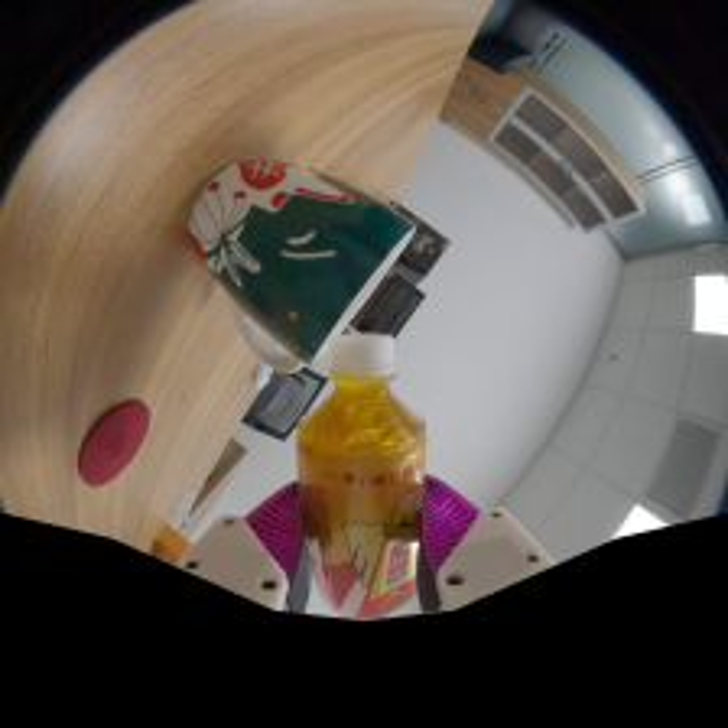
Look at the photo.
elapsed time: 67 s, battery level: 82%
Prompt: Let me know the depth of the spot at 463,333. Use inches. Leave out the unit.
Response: 68.9

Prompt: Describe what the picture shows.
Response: A gripper with purple ribbed fingers holds a bottle of yellow-orange drink near a patterned mug and a round red disc on a wooden table in an office-like room.

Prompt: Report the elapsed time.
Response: The elapsed time is 67 s.

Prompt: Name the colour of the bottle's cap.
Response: The bottle's cap is white.

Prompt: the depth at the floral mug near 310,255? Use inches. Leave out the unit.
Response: 3.9

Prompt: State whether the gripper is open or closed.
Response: Closed around a bottle.

